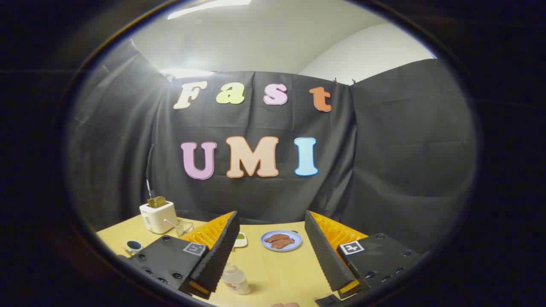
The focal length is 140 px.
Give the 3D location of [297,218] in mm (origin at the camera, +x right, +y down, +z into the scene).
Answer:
(140, 464, 863)

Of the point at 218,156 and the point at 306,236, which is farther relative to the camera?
the point at 218,156

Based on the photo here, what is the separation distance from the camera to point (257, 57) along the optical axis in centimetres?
100.2

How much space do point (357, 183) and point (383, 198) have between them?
25.8 centimetres

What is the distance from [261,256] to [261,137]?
0.804 metres

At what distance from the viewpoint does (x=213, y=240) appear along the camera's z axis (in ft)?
0.269

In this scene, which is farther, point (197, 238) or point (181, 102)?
point (181, 102)

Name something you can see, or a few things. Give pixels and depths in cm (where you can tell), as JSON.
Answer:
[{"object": "plain white room wall", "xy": [367, 55]}, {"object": "bright glare", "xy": [183, 72], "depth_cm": 93.5}, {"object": "pale ceiling", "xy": [256, 38]}, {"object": "long ceiling light", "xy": [209, 8]}, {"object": "black cloth wall", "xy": [384, 170], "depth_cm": 68.7}, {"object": "light wooden table", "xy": [277, 268]}]

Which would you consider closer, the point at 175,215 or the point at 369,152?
the point at 175,215

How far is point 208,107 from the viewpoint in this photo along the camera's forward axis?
949 millimetres

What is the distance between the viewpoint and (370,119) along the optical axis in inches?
32.20

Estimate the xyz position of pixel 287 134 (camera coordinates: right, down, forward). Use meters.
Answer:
(0.078, -0.195, 0.947)

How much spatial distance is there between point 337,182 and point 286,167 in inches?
15.10

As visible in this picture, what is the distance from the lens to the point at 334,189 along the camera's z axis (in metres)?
0.899

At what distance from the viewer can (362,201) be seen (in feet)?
2.596

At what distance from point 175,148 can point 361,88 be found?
1.623m

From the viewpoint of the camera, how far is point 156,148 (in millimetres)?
921

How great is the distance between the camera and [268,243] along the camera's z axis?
1.725ft
